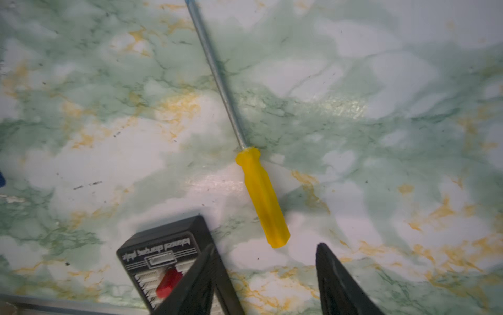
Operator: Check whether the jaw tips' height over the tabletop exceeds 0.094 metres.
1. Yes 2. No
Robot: 2. No
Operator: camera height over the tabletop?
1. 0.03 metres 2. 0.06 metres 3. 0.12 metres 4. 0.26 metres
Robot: 3. 0.12 metres
